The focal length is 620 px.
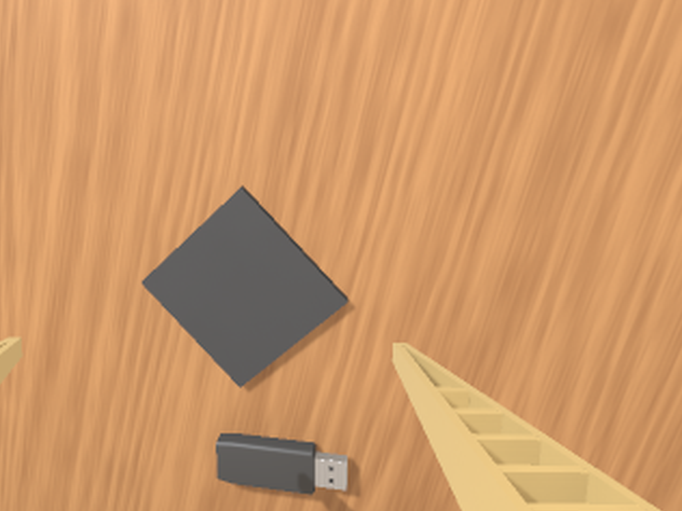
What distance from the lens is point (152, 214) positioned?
22.0 centimetres

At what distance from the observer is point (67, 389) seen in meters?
0.25

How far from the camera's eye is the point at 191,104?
206 mm

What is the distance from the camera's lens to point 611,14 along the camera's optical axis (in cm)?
18.8

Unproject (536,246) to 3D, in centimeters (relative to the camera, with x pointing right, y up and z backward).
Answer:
(6.1, 0.3, -21.1)

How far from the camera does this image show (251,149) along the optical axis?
0.21m

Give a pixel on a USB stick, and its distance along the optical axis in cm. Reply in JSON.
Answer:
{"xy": [279, 464], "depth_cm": 23.6}

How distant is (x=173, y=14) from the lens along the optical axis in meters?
0.20

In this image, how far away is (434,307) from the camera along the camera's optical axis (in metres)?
0.22

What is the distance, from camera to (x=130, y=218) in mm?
221

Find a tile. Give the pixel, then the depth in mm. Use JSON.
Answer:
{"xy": [244, 287], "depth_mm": 221}
